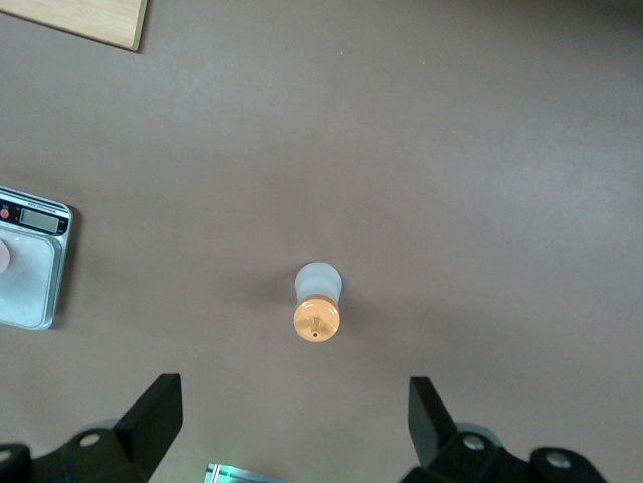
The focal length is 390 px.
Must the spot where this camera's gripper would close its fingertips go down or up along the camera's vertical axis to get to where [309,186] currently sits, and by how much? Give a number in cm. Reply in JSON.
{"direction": "up", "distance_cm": 14.4}

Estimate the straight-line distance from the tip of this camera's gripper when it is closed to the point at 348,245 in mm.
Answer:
439

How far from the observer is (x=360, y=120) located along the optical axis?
56.4 cm

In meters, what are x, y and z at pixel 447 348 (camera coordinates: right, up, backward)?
(0.199, -0.170, -0.626)

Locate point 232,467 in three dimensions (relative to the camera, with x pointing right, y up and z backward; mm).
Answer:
(-158, -386, -665)

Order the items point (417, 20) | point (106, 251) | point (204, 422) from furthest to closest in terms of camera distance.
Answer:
1. point (204, 422)
2. point (106, 251)
3. point (417, 20)

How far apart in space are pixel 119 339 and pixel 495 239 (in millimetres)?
616

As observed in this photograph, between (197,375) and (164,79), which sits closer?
(164,79)

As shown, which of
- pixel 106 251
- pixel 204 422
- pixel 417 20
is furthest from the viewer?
pixel 204 422

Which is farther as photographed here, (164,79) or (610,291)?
(610,291)

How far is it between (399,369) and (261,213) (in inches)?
13.15

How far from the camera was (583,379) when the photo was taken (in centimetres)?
63.6

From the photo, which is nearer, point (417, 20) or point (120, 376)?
point (417, 20)

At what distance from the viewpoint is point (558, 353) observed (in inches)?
24.72

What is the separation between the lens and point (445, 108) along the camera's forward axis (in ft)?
1.841

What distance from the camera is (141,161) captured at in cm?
57.3

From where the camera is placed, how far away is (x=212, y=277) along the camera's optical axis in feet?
1.985

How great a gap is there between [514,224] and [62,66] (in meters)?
0.702

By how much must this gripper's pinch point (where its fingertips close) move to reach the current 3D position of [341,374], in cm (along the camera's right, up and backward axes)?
(3.9, -15.5, -47.0)

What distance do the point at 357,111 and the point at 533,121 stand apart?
0.260 meters

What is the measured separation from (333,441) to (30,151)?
657 millimetres

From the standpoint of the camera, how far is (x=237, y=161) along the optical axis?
574 mm

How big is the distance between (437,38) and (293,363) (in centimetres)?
53.4

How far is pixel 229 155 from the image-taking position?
0.572 meters

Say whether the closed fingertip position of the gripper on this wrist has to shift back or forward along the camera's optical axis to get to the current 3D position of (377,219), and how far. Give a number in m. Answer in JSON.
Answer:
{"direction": "forward", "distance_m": 0.426}

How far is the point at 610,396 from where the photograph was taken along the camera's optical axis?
0.641 metres

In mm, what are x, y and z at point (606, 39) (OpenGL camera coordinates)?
(399, 288, -546)
